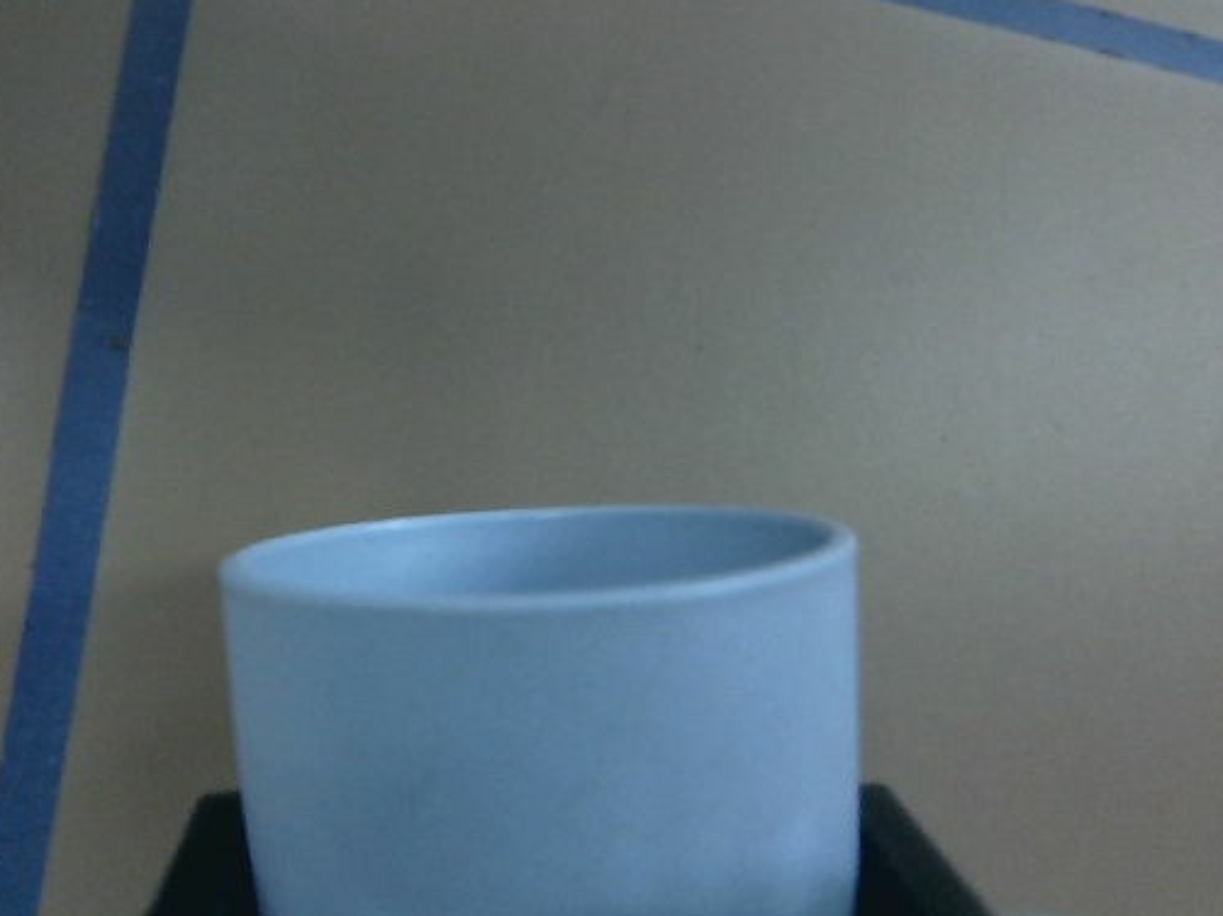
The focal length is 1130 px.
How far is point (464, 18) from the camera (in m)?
0.20
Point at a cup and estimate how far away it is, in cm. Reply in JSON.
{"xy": [549, 741], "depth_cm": 11.9}
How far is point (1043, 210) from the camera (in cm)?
21.9
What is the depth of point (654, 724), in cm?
12.2
